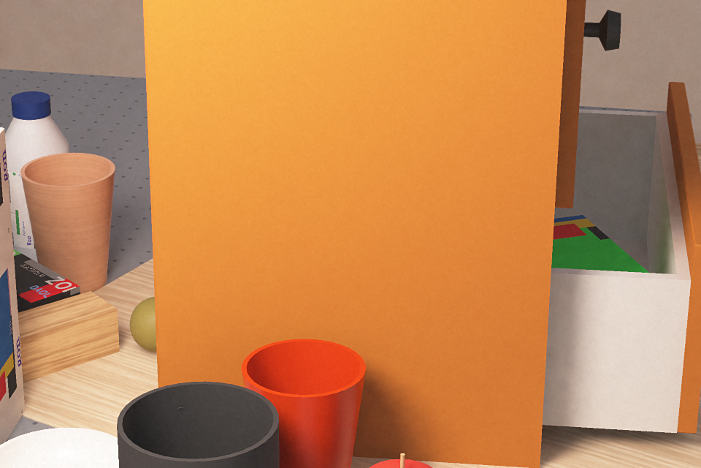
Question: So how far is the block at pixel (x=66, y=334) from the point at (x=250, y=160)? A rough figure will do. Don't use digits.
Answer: twenty-five centimetres

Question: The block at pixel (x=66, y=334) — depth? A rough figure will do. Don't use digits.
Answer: one hundred twenty-seven centimetres

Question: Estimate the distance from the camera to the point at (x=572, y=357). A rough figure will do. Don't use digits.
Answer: one hundred sixteen centimetres

